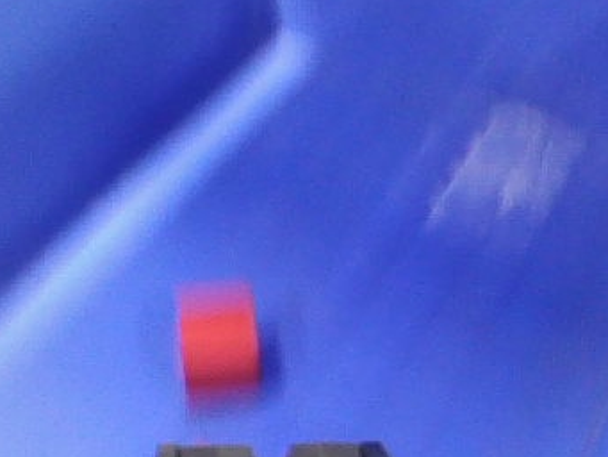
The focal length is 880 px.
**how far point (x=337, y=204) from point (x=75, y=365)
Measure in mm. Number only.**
182

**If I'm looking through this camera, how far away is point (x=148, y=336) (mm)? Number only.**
454

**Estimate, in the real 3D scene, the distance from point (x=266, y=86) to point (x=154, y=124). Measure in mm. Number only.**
100

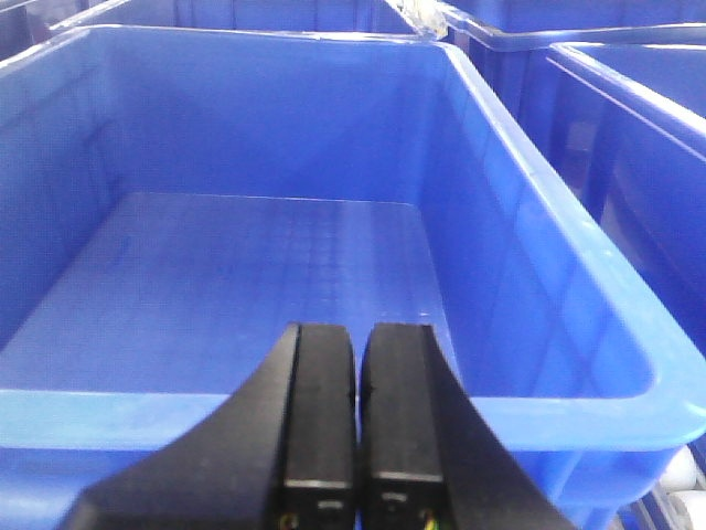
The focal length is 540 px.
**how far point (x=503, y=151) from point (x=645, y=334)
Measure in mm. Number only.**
148

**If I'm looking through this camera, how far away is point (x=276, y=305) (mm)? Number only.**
403

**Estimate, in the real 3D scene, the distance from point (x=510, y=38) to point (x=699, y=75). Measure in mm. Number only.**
196

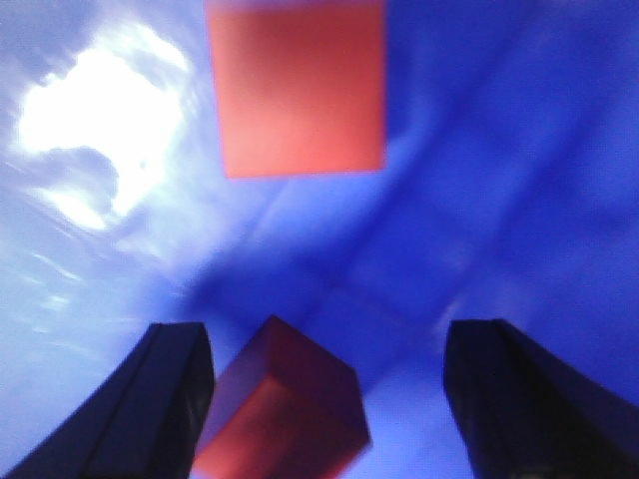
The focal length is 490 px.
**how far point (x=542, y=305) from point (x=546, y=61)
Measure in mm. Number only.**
86

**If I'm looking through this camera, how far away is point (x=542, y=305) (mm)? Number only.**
182

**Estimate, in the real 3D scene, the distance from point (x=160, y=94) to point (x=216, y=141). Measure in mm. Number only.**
22

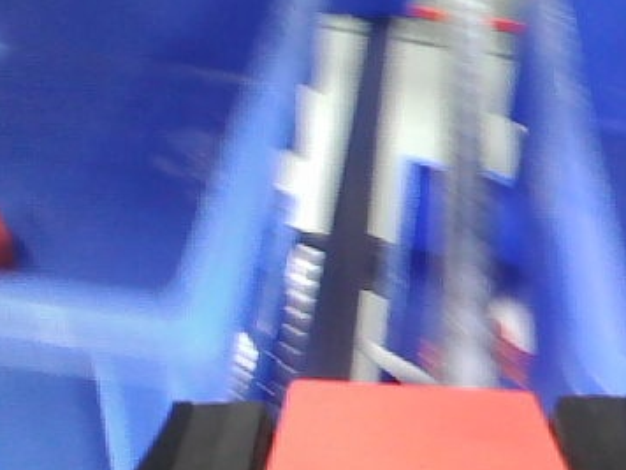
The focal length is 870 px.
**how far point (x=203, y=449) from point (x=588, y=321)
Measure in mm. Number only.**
250

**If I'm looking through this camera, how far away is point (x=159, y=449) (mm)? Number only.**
103

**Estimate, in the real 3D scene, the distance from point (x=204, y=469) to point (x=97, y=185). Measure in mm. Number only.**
569

